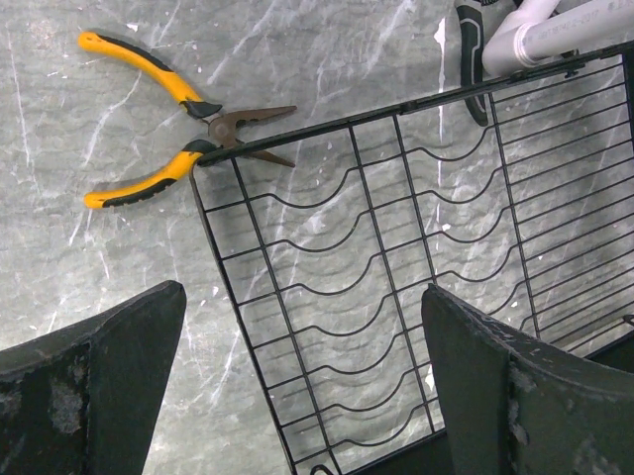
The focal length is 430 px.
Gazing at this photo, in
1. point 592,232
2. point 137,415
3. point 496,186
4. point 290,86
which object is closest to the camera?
point 137,415

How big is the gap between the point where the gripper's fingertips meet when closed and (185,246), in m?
0.19

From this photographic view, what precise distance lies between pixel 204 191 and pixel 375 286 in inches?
6.36

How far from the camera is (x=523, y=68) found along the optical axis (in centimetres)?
32.5

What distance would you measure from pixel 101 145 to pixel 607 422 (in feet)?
1.04

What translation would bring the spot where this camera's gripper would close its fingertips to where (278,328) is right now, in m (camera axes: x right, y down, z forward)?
(-0.025, 0.055, 0.197)

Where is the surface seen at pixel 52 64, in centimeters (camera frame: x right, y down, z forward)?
(-17.5, -11.4, 28.2)

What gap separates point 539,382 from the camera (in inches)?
2.78

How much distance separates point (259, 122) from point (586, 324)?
388 millimetres

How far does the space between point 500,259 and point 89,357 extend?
38.2cm

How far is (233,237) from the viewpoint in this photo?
328 millimetres

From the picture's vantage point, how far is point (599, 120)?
41.5 cm

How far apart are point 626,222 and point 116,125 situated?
48.8 cm

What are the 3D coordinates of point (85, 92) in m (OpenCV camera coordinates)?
(-0.157, -0.098, 0.289)

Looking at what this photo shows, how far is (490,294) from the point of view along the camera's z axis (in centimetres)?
40.2

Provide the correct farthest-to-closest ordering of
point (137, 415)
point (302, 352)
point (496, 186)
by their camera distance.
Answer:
point (496, 186), point (302, 352), point (137, 415)

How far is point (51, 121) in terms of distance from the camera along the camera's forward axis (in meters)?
0.28

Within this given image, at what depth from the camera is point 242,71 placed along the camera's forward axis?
316 millimetres

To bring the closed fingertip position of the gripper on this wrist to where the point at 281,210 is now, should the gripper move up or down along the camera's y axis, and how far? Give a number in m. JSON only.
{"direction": "up", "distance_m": 0.040}

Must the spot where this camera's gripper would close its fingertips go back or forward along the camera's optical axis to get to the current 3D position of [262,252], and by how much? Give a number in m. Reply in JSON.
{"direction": "forward", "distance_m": 0.186}

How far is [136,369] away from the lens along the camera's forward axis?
0.363 feet

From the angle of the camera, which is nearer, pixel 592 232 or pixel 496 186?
pixel 496 186

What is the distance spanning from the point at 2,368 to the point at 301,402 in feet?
1.02

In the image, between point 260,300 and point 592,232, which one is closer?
point 260,300

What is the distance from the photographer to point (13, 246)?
0.29 meters

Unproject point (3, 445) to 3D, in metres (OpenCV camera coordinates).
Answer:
(-0.048, 0.032, 0.065)

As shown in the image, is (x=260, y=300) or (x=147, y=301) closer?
(x=147, y=301)
